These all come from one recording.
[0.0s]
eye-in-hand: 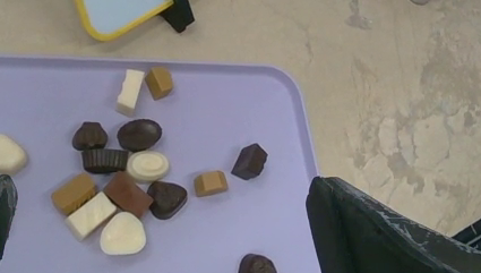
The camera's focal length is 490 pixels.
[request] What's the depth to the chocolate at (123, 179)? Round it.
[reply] 37 cm.
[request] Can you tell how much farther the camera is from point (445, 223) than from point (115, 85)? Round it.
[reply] 10 cm.
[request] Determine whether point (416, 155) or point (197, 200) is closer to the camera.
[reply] Point (197, 200).
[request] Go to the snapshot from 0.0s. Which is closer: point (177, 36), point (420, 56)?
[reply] Point (177, 36).
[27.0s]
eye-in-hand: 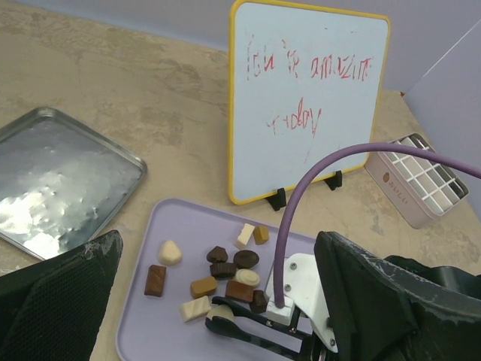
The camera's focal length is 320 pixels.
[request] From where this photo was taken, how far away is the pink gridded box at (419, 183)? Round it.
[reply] 66 cm.
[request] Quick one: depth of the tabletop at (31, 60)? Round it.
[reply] 52 cm.
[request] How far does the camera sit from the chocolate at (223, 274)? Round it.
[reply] 43 cm.
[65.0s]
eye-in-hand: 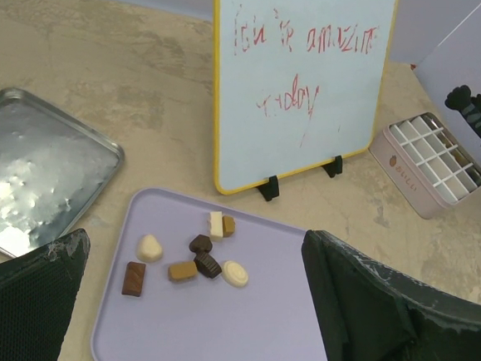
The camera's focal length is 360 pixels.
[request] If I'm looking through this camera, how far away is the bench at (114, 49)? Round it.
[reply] 58 cm.
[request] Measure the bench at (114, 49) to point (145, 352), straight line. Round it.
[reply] 46 cm.
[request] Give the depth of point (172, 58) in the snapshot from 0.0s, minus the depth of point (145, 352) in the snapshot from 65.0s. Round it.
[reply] 8 cm.
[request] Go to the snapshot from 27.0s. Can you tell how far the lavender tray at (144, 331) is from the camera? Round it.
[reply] 36 cm.
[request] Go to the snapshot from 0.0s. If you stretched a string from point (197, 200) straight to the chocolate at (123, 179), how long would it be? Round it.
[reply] 7 cm.
